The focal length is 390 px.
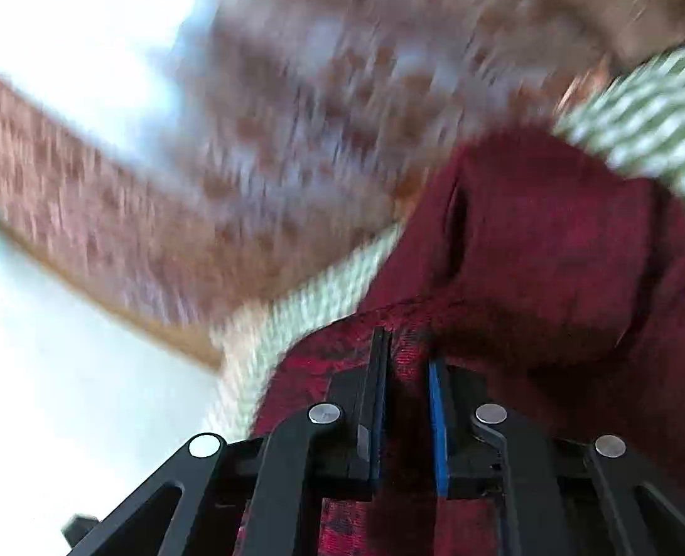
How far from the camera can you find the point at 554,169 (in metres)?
0.275

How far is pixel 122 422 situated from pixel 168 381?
356 mm

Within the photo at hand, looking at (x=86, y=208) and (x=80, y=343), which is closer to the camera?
(x=86, y=208)

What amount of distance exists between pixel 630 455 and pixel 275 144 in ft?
1.693

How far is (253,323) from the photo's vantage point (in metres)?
1.053

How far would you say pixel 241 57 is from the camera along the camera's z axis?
1.340 feet

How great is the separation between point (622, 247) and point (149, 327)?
2096 millimetres

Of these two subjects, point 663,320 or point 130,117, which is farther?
point 130,117

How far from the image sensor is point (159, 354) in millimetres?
1892

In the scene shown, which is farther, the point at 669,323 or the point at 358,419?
the point at 669,323

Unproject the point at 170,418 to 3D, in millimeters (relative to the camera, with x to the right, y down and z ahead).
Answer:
(-917, 737, 1789)

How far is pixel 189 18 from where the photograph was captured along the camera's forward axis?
364 millimetres

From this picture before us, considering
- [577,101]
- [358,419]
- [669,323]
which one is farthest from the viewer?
[577,101]

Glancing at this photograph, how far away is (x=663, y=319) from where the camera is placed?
0.170 m

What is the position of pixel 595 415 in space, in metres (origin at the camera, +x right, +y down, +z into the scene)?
(0.145, 0.086, 0.183)

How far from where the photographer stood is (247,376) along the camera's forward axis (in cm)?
89.7

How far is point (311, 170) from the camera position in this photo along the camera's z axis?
0.535m

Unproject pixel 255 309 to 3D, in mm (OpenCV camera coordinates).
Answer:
(-246, 88, 1068)

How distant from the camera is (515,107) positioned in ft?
1.326

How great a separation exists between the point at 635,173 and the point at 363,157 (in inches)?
13.96

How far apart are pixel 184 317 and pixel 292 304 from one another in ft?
1.516

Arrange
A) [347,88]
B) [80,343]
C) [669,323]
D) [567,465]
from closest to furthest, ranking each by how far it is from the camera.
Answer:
[567,465] → [669,323] → [347,88] → [80,343]

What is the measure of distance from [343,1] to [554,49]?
0.763 ft
